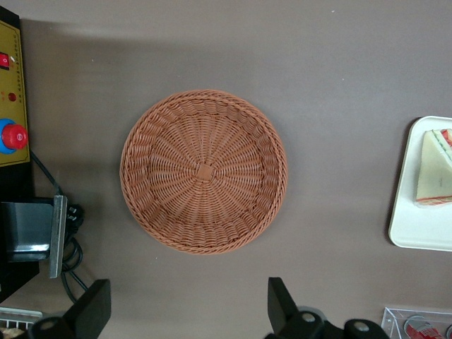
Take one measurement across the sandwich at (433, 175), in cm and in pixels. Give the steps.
Real size: about 14.3 cm
Edges: (433, 129), (433, 204)
Size in the image = 204 - 129 = 75 px
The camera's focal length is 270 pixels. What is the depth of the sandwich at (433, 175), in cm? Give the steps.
Depth = focal length * real size / size in the image = 270 * 14.3 / 75 = 51.5 cm
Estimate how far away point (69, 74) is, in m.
0.500
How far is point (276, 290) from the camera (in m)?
0.129
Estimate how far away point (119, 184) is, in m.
0.535
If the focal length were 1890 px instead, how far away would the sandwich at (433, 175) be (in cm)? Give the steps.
Depth = focal length * real size / size in the image = 1890 * 14.3 / 75 = 360.4 cm
